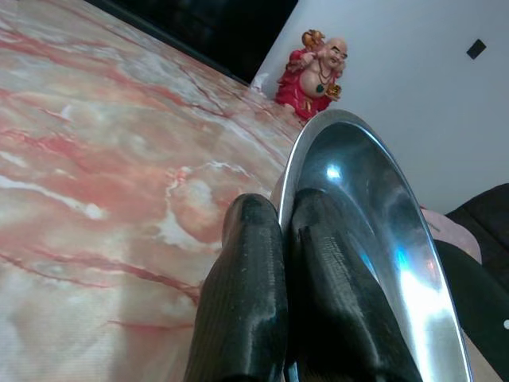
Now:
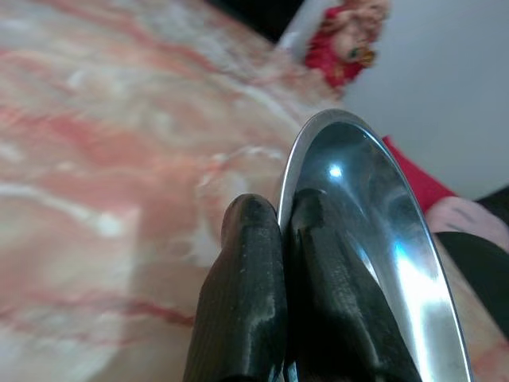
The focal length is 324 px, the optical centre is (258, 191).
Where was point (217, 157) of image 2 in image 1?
[185, 169]
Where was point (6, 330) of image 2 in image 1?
[21, 271]
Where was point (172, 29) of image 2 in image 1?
[148, 73]
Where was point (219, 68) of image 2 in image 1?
[190, 103]
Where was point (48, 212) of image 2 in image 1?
[48, 201]
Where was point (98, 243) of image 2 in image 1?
[86, 223]
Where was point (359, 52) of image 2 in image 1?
[326, 86]
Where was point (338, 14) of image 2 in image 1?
[303, 56]
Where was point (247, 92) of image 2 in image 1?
[214, 121]
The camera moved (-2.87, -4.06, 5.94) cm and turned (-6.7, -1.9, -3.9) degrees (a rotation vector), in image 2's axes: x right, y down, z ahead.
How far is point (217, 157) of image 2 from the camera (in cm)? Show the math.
Match in image 1: (185, 169)
Lens distortion: small
Without the rotation = (185, 169) rotated by (6.7, 1.9, 3.9) degrees = (198, 126)
Shift in y = 126 - 157 = -31 px
Pixels from centre = 126 - 191 = -65 px
Depth = (focal length * move down - pixels from centre * move ahead) / shift = (324 * (-4.06) - (-65) * 5.94) / (-31) = (-1315.44 - (-386.1)) / (-31) = -929.34 / (-31) = 30.0 cm
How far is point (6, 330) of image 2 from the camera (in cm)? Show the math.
Match in image 1: (21, 271)
Lens distortion: small
Without the rotation = (21, 271) rotated by (6.7, 1.9, 3.9) degrees = (38, 215)
Shift in y = 215 - 330 = -115 px
Pixels from centre = 215 - 191 = 24 px
Depth = (focal length * move down - pixels from centre * move ahead) / shift = (324 * (-4.06) - 24 * 5.94) / (-115) = (-1315.44 - 142.56) / (-115) = -1458 / (-115) = 12.7 cm
